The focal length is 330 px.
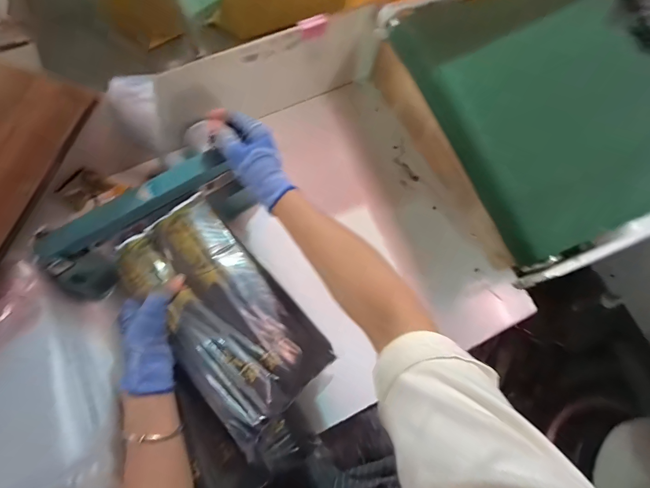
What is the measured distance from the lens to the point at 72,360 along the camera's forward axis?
0.420m

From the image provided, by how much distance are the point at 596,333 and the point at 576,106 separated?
2.194 ft

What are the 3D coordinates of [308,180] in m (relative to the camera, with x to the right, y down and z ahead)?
(-0.031, -0.119, 0.618)

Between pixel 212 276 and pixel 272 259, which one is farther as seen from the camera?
pixel 272 259

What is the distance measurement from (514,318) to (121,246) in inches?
21.95

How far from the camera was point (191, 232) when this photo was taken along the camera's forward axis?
40.5 cm

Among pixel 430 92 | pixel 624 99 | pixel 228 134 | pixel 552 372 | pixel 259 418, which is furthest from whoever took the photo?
pixel 552 372

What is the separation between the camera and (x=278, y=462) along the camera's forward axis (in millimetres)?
397

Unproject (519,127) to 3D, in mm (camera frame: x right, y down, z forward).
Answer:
(335, -200, 566)

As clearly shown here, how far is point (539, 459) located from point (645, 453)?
829mm

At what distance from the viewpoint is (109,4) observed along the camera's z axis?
3.797 ft

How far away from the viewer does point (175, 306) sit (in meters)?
0.385

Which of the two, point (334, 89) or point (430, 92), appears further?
point (334, 89)

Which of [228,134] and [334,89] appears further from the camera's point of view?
[334,89]

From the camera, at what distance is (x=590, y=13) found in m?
0.498

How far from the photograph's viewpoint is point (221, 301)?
0.389 m

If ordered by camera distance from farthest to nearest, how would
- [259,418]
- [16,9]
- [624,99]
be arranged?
[16,9] → [624,99] → [259,418]

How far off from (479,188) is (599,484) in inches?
29.41

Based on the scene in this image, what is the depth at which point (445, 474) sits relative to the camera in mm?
179

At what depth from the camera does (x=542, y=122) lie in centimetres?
55.7

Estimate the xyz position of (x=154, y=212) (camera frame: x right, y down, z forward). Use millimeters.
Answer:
(-224, -41, 432)

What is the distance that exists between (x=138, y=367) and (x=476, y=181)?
1.553 ft

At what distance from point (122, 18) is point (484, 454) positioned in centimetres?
163.2
